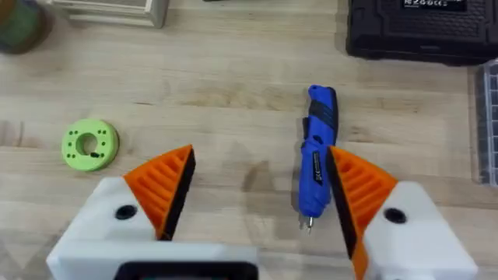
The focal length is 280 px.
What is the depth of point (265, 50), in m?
0.500
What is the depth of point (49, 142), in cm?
49.4
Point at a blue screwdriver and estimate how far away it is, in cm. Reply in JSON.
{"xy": [320, 123], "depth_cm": 43.4}
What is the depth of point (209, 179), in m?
0.466
